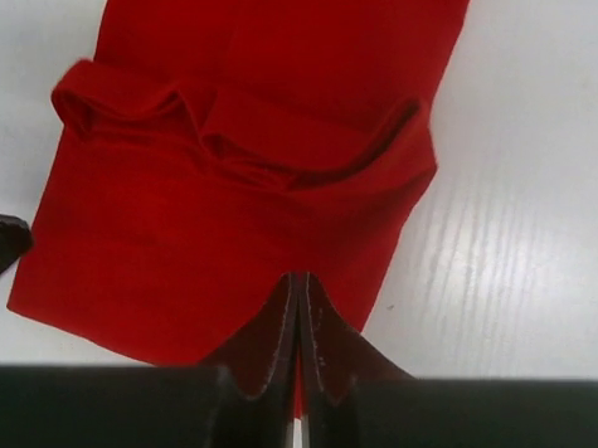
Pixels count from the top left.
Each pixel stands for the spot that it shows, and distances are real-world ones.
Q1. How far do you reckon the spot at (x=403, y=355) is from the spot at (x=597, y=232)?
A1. About 11.1 centimeters

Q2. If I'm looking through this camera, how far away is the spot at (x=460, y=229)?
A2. About 24.3 centimeters

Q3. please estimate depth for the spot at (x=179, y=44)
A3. About 25.6 centimeters

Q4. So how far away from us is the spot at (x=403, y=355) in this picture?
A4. About 24.8 centimeters

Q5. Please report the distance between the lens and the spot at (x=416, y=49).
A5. About 23.7 centimeters

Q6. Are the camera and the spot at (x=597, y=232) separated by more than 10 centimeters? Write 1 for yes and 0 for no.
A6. 1

